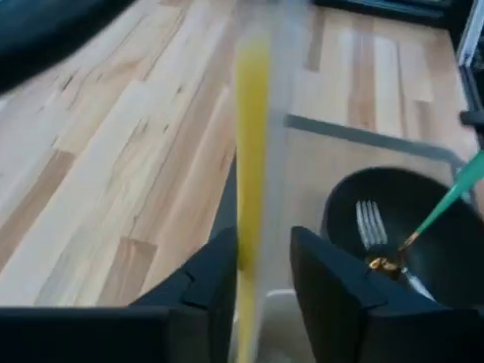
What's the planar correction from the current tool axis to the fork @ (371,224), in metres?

right by 0.129 / down by 0.097

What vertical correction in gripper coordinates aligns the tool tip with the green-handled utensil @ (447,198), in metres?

down by 0.060

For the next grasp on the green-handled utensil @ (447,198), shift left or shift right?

right

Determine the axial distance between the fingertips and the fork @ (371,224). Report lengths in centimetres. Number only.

20.9

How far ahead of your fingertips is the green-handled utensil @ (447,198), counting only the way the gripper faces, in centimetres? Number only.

18.9

